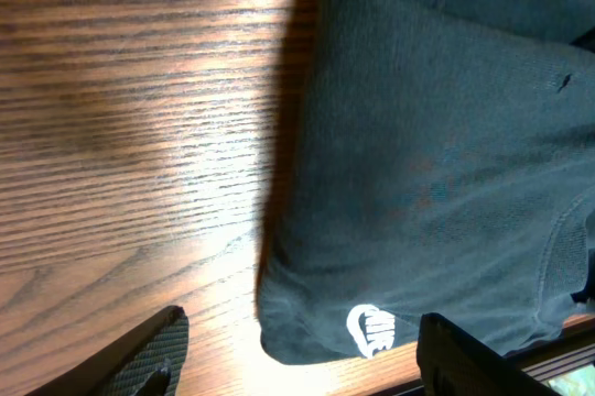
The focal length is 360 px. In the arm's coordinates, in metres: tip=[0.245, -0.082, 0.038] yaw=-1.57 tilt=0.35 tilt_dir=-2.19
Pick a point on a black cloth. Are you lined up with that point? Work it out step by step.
Black cloth: at (476, 130)
Where the gripper would land: (264, 208)
Error right in the image ≈ 0.071 m
Error up in the image ≈ 0.030 m
Image right, in the arm's axes = (cos(yaw), sin(yaw)) = (cos(-1.57), sin(-1.57)) = (0.001, -1.000)
Image up, in the arm's axes = (-sin(yaw), cos(yaw)) = (1.000, 0.001)
Move = error right × image right + error up × image up = 0.071 × (0.001, -1.000) + 0.030 × (1.000, 0.001) = (0.030, -0.071) m
New position = tip + move = (0.245, -0.082) + (0.030, -0.071) = (0.275, -0.153) m
Distance to move = √(0.030² + (-0.071)²) = 0.077 m
Lined up (within 0.02 m)? 0.077 ≥ 0.02, so no
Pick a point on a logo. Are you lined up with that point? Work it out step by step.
Logo: at (368, 322)
Where the gripper would land: (264, 208)
Error right in the image ≈ 0.043 m
Error up in the image ≈ -0.068 m
Image right, in the arm's axes = (cos(yaw), sin(yaw)) = (cos(-1.57), sin(-1.57)) = (0.001, -1.000)
Image up, in the arm's axes = (-sin(yaw), cos(yaw)) = (1.000, 0.001)
Move = error right × image right + error up × image up = 0.043 × (0.001, -1.000) + (-0.068) × (1.000, 0.001) = (-0.068, -0.043) m
New position = tip + move = (0.245, -0.082) + (-0.068, -0.043) = (0.177, -0.125) m
Distance to move = √((-0.068)² + (-0.043)²) = 0.080 m
Lined up (within 0.02 m)? 0.080 ≥ 0.02, so no
